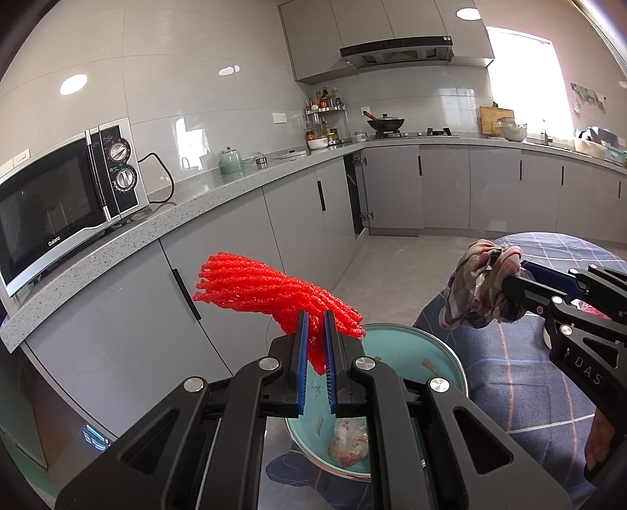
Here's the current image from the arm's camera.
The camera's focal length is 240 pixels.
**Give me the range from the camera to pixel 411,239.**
1.840 meters

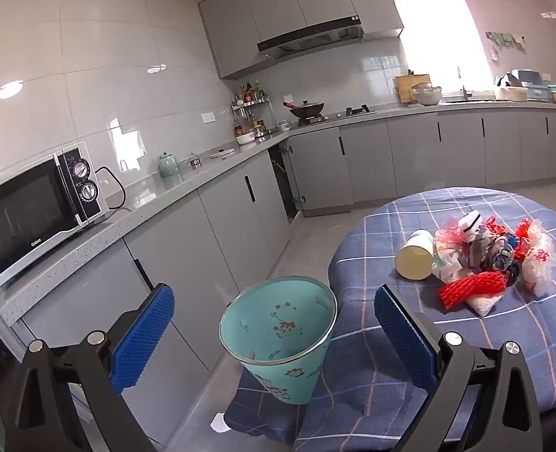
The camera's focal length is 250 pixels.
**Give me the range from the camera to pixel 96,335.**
0.064 meters

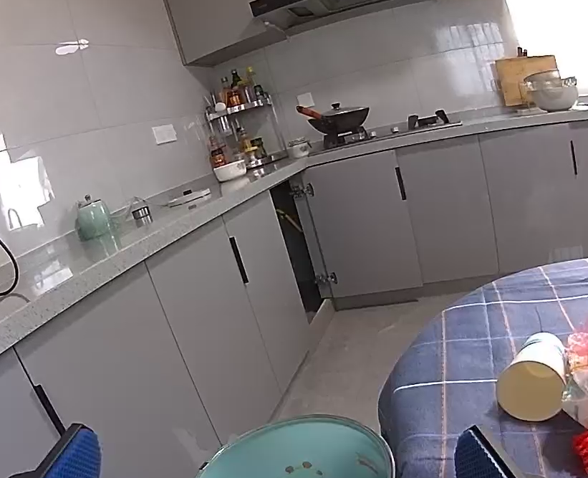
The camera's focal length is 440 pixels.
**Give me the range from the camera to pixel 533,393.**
0.355 meters

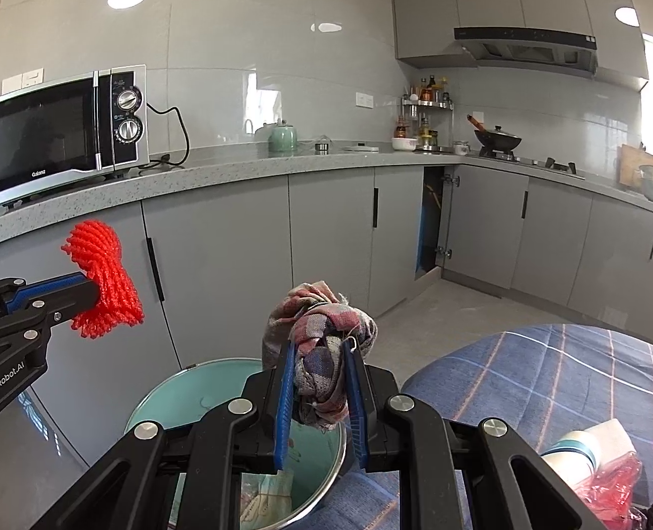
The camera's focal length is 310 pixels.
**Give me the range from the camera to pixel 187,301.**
0.686 meters

